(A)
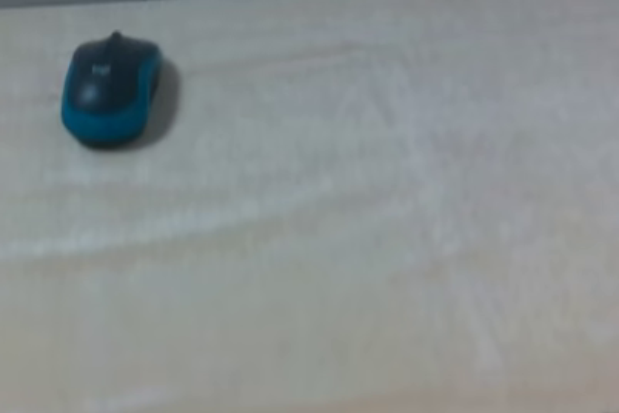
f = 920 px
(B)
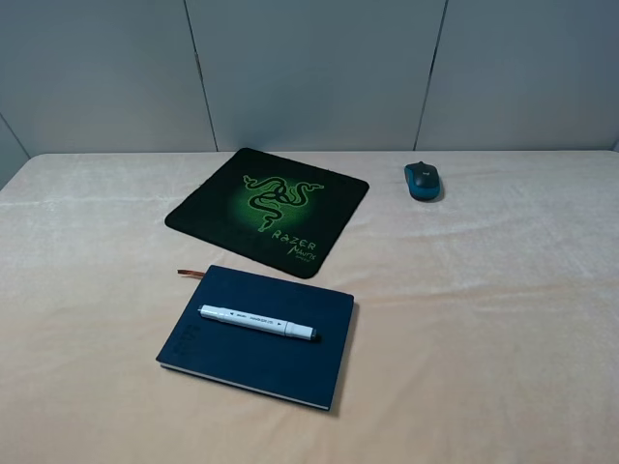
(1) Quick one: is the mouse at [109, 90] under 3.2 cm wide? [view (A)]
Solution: nope
